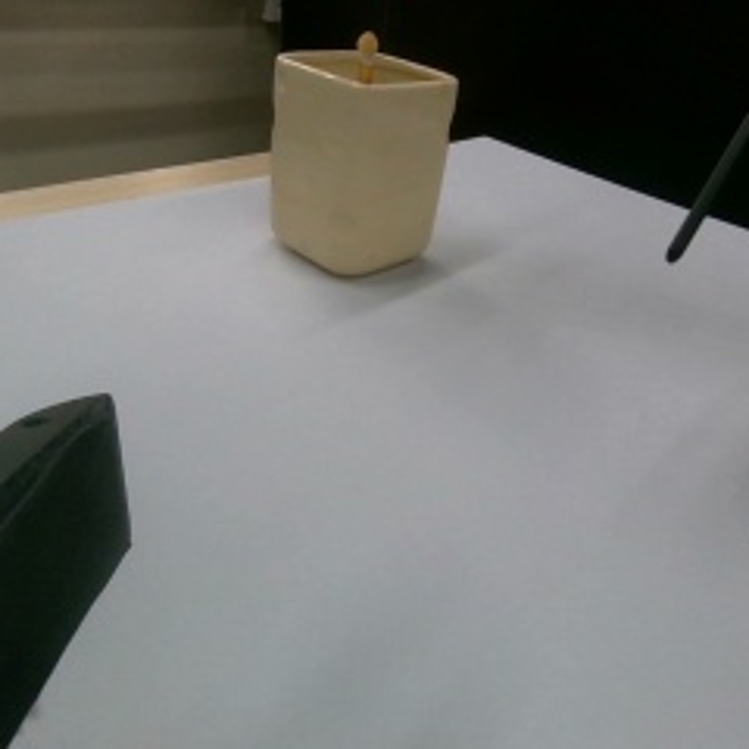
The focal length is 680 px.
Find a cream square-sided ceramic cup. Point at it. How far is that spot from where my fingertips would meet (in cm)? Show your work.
Where the fingertips would meet: pixel (432, 419), depth ≈ 11.4 cm
Cream square-sided ceramic cup: pixel (357, 132), depth ≈ 34.5 cm
Forward = object depth - fingertip depth = 34.5 - 11.4 = 23.1 cm
Right of the fingertips ≈ -1.9 cm
Down from the fingertips ≈ -13.1 cm
Total distance = √(forward² + right² + down²) = √(23.1² + (-1.9)² + (-13.1)²) = 26.6 cm
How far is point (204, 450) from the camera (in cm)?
26.3
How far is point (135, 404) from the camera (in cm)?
28.1
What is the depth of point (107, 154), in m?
1.560
